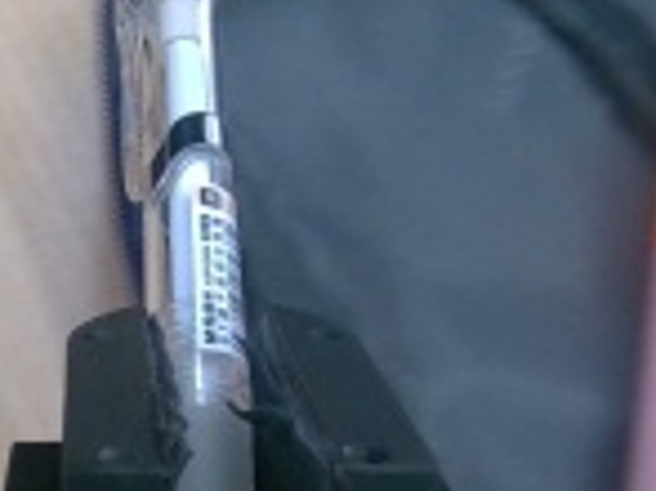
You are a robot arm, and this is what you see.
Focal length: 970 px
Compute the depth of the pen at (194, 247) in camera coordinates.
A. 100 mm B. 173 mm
A. 100 mm
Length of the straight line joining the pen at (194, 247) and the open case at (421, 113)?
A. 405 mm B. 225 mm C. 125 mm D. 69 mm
C. 125 mm
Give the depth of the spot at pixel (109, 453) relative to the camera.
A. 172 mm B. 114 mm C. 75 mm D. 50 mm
C. 75 mm
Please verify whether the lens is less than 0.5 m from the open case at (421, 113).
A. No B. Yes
B. Yes
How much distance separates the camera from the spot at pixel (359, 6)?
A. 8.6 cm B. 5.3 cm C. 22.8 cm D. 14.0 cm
C. 22.8 cm
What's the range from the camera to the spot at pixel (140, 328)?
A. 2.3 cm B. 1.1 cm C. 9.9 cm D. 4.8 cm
C. 9.9 cm
